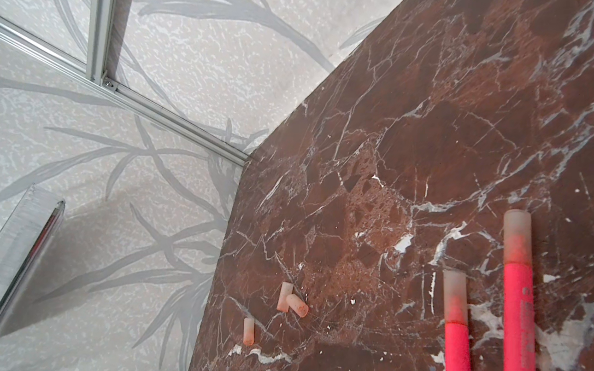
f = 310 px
The estimated depth of the surface at column 300, row 134 from the camera is 0.621 m.
Seen from the camera, the surface at column 205, row 6 lies at a depth of 0.605 m.
The surface at column 406, row 35 has a depth from the camera of 0.441 m.
Of the pair the surface at column 479, row 77 and the surface at column 280, row 10, the one farther out is the surface at column 280, row 10.
In this image, the surface at column 14, row 7 is behind the surface at column 496, row 348 by roughly 0.489 m.
Measured point to point, the surface at column 14, row 7 and the surface at column 406, row 35 are 0.769 m apart.
